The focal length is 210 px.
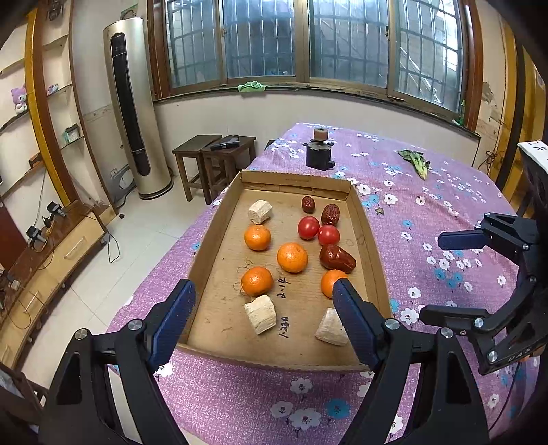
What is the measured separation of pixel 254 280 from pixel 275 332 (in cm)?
5.7

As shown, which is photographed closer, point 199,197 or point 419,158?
point 419,158

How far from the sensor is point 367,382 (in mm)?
144

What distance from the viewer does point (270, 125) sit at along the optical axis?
1.441 metres

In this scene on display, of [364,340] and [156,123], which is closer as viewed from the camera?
[364,340]

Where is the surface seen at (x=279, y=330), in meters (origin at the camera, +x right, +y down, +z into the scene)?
(0.016, 0.107, 0.194)

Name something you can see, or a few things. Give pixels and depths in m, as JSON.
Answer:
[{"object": "green leafy vegetable", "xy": [416, 163], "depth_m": 0.482}, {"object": "shallow cardboard tray", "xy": [372, 246], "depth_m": 0.245}, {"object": "standing air conditioner", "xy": [135, 110], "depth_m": 1.291}, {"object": "brown cap", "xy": [321, 135], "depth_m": 0.427}]

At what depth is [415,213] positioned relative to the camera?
329mm

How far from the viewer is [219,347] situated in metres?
0.180

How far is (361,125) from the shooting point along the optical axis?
1.202 metres

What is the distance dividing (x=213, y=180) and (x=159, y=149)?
690mm

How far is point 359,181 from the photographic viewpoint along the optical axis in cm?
42.0

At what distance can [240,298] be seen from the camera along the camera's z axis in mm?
222

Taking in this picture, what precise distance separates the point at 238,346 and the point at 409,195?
0.425 metres

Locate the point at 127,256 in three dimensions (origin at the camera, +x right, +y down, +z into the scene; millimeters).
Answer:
(-971, 226, 1269)

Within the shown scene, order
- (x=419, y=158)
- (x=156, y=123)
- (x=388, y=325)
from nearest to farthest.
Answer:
(x=388, y=325) → (x=419, y=158) → (x=156, y=123)

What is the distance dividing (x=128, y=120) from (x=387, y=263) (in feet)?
6.159

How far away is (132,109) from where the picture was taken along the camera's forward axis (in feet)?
4.113
